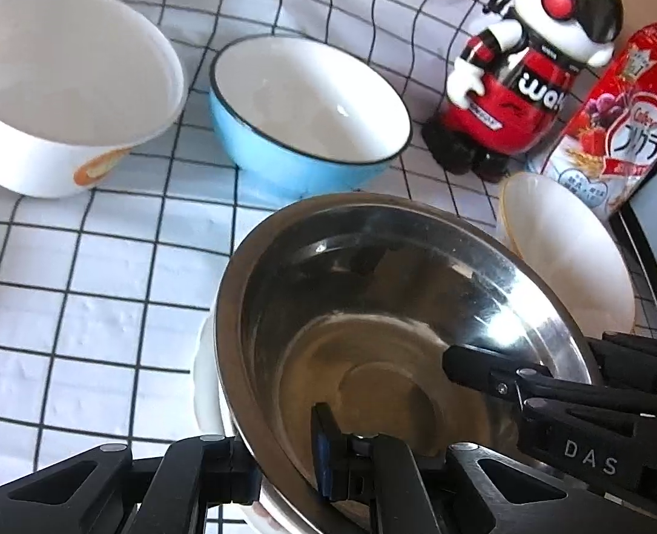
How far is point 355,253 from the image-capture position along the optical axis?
0.627ft

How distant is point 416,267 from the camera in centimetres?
20.2

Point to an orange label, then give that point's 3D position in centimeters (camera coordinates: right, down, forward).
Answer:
(93, 169), at (-13.2, -5.8, 23.1)

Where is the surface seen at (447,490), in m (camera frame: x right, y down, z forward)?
(0.026, 0.046, 0.086)

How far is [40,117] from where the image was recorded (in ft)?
0.823

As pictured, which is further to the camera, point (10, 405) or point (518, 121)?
point (518, 121)

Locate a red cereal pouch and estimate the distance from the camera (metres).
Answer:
[634,113], 0.352 metres

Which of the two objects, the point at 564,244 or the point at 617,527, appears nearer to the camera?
the point at 617,527

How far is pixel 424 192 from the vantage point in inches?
15.29

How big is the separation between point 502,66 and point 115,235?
0.317 m

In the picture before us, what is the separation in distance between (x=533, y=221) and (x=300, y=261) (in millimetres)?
259

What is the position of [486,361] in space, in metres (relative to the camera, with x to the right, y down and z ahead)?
(0.068, 0.039, 0.182)

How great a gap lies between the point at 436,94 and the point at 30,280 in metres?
0.396

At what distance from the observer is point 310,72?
1.095 feet

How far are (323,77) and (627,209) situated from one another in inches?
16.71

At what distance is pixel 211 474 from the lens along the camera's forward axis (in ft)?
0.285

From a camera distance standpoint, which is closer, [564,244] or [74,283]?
[74,283]

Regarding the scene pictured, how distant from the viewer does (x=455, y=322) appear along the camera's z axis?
205 mm

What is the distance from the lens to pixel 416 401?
186 mm
